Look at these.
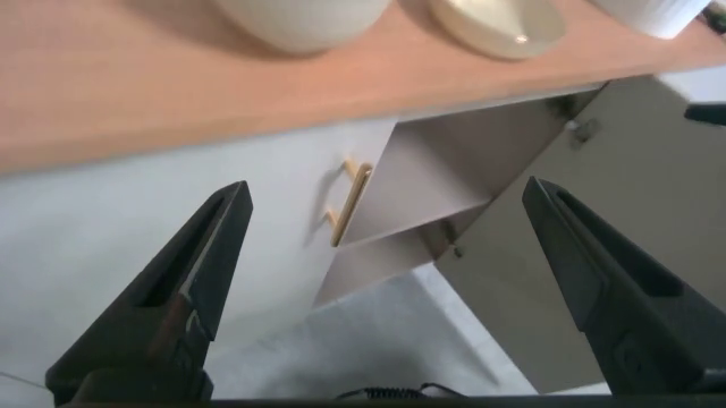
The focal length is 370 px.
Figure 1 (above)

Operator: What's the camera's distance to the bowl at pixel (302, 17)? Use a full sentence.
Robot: The range from the camera to the bowl at pixel (302, 17) is 181 mm.
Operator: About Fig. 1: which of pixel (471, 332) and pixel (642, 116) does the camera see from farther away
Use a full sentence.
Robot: Between pixel (471, 332) and pixel (642, 116), the one lying at greater depth is pixel (471, 332).
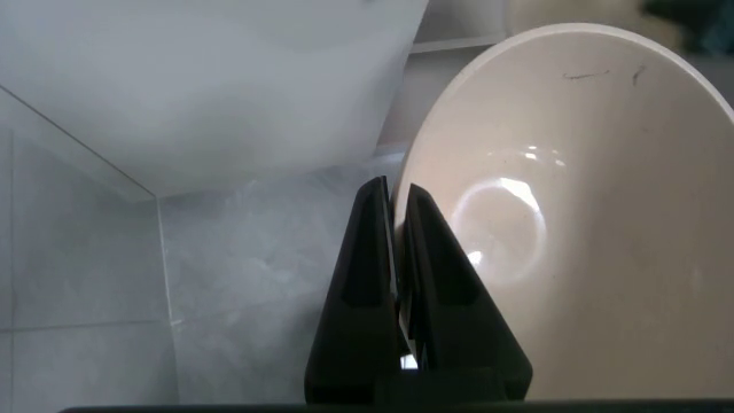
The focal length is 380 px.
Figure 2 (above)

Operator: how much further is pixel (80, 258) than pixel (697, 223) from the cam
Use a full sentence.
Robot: Depth-wise, pixel (80, 258) exceeds pixel (697, 223) by 336 mm.
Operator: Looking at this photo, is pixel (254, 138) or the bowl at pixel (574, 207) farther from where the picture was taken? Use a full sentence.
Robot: As for pixel (254, 138) and the bowl at pixel (574, 207), the farther away is pixel (254, 138).
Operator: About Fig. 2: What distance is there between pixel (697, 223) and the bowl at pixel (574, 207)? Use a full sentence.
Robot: The estimated distance from the bowl at pixel (574, 207) to pixel (697, 223) is 41 mm.
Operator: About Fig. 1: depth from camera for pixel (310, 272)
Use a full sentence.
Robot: The scene depth at pixel (310, 272) is 544 mm.
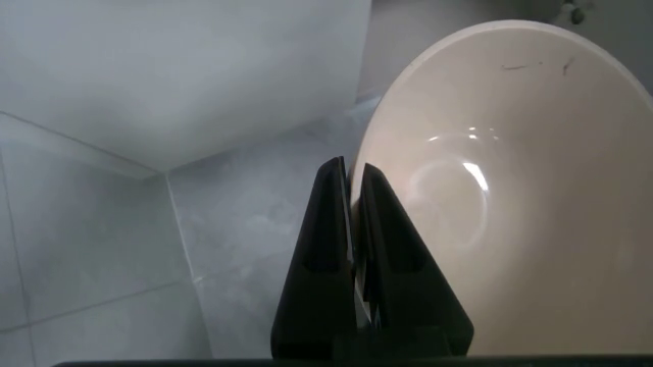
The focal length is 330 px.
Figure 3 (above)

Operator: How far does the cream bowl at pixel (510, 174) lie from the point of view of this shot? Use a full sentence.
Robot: The camera sees the cream bowl at pixel (510, 174) at a depth of 160 mm.
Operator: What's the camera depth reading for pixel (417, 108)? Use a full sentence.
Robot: Relative to the camera, pixel (417, 108) sits at a depth of 143 mm.
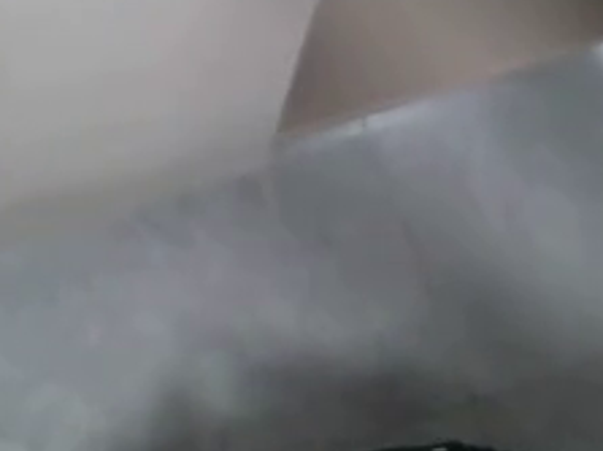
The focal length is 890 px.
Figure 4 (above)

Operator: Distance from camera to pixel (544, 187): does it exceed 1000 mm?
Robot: No.
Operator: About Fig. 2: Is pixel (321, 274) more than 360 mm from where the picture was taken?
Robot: Yes.
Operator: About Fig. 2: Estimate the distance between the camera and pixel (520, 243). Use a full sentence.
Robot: From the lens, pixel (520, 243) is about 162 mm away.
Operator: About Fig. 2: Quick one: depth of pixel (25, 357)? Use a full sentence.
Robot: Pixel (25, 357) is at a depth of 368 mm.
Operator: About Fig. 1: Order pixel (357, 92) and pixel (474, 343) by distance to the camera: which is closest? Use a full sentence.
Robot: Of pixel (357, 92) and pixel (474, 343), the camera is closer to pixel (357, 92).
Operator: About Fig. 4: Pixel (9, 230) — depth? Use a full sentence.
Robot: From where the picture was taken, pixel (9, 230) is about 581 mm away.
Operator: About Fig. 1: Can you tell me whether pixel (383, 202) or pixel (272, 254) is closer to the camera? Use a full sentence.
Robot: Between pixel (272, 254) and pixel (383, 202), the nearer to the camera turns out to be pixel (272, 254).
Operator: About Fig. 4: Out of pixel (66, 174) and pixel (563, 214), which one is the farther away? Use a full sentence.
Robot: Of the pair pixel (66, 174) and pixel (563, 214), the one farther out is pixel (563, 214).
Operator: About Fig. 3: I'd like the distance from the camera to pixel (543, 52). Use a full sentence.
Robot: The z-distance from the camera to pixel (543, 52) is 125 mm.
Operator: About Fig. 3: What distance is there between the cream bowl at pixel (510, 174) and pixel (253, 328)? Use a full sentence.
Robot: The distance of the cream bowl at pixel (510, 174) from pixel (253, 328) is about 650 mm.
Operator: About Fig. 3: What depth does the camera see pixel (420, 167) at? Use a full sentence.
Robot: Pixel (420, 167) is at a depth of 160 mm.
